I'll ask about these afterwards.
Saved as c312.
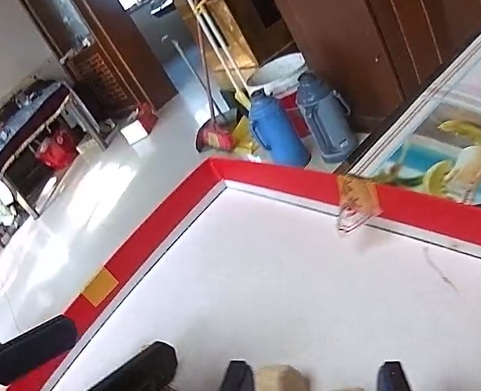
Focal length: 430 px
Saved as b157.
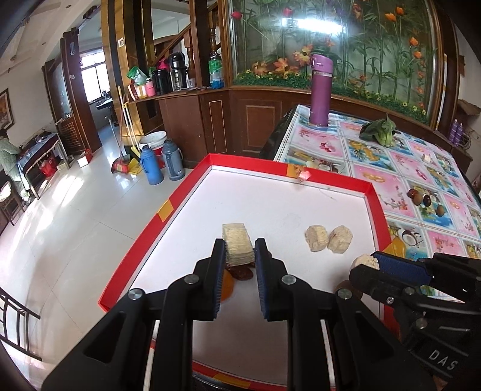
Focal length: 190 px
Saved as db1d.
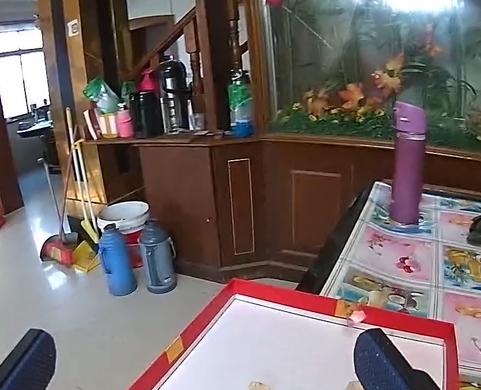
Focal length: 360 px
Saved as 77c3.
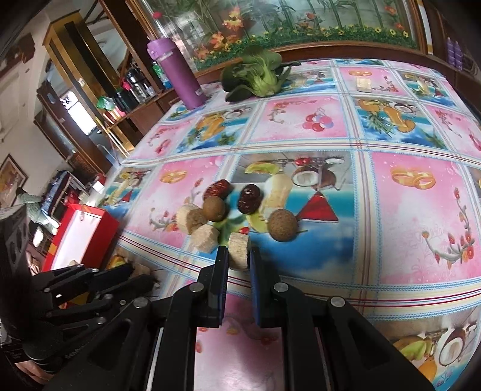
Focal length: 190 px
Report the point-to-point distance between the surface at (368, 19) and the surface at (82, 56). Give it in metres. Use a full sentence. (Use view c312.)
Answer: As the crow flies, the surface at (368, 19) to the surface at (82, 56) is 3.21 m.
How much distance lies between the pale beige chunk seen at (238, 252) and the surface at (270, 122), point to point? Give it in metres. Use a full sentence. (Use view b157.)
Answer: The surface at (270, 122) lies at a distance from the pale beige chunk seen at (238, 252) of about 1.40 m.
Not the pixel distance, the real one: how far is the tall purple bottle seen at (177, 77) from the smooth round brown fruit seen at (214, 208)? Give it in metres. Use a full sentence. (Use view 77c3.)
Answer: The real-world distance between the tall purple bottle seen at (177, 77) and the smooth round brown fruit seen at (214, 208) is approximately 0.39 m.
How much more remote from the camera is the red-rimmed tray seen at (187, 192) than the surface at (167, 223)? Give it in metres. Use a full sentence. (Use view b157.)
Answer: Along the viewing axis, the red-rimmed tray seen at (187, 192) lies beyond the surface at (167, 223) by 0.03 m.
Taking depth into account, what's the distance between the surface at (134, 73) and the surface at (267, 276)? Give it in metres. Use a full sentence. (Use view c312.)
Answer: The real-world distance between the surface at (134, 73) and the surface at (267, 276) is approximately 3.47 m.
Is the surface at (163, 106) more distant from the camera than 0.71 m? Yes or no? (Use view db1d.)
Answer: Yes.
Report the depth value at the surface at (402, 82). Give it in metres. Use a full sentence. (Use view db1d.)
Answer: The surface at (402, 82) sits 1.32 m from the camera.
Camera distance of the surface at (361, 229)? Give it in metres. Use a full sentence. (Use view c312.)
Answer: The surface at (361, 229) lies at roughly 0.23 m from the camera.
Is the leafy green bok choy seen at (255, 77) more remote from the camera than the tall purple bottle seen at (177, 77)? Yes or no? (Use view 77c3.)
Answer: No.
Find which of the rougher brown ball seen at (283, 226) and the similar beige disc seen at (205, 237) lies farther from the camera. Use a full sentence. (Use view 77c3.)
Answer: Between the rougher brown ball seen at (283, 226) and the similar beige disc seen at (205, 237), the one lying at greater depth is the similar beige disc.
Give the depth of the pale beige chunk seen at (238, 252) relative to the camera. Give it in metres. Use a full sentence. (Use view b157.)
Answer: The distance between the lens and the pale beige chunk seen at (238, 252) is 0.10 m.
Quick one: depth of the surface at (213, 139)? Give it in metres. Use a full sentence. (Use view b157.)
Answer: The distance between the camera and the surface at (213, 139) comes out to 1.50 m.
